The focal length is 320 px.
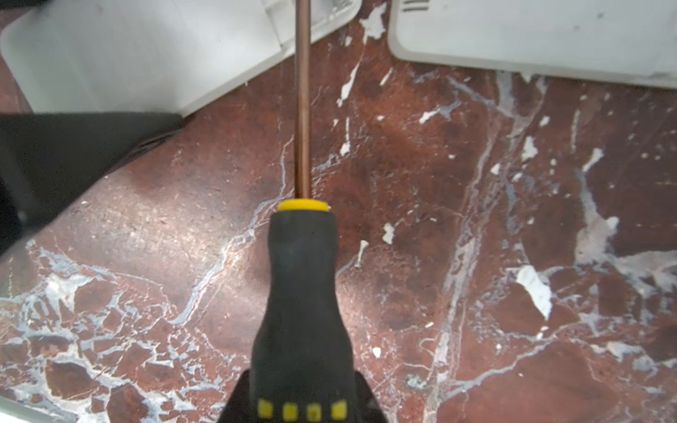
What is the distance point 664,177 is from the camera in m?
0.16

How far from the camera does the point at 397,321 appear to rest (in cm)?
15.7

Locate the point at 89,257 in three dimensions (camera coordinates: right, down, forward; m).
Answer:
(-0.115, 0.020, 0.132)

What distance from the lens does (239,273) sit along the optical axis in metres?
0.14

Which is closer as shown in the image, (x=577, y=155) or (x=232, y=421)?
(x=232, y=421)

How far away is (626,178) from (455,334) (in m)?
0.10

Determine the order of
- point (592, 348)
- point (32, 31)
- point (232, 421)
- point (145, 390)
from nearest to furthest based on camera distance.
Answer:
1. point (232, 421)
2. point (32, 31)
3. point (145, 390)
4. point (592, 348)

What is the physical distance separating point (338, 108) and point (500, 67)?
65mm

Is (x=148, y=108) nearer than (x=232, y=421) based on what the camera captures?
No

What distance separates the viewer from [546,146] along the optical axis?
148mm

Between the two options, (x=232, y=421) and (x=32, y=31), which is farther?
(x=32, y=31)

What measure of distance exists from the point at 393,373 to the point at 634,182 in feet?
0.44

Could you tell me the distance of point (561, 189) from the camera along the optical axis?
15.3 centimetres

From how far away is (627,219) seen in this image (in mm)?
159

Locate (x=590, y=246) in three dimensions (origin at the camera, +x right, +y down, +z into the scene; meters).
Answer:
(0.112, 0.014, 0.160)

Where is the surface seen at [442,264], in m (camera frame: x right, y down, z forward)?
(0.046, 0.023, 0.153)

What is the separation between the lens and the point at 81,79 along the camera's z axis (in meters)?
0.10

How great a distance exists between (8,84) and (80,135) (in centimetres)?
9.8

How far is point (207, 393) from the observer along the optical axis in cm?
15.3

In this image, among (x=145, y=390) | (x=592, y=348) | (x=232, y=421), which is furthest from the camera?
(x=592, y=348)

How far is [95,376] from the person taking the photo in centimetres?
14.4

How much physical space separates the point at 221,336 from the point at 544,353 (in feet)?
0.51

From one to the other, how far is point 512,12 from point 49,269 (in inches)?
8.44
